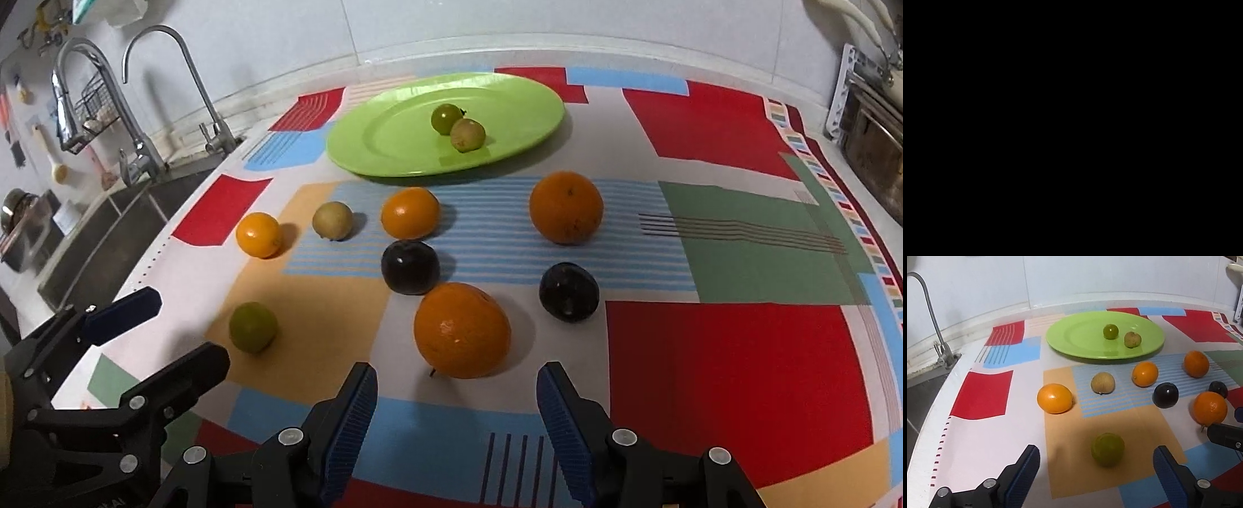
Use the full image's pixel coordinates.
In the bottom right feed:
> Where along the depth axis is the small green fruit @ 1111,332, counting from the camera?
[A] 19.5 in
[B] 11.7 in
[B]
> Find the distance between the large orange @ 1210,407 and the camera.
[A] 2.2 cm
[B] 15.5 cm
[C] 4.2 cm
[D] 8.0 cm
[B]
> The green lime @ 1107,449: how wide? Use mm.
27 mm
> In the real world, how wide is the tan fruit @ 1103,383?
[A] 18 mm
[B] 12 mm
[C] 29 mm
[C]
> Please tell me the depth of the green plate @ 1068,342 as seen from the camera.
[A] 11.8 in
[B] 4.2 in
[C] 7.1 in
[A]
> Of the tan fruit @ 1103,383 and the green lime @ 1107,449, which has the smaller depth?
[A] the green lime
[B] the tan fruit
[A]
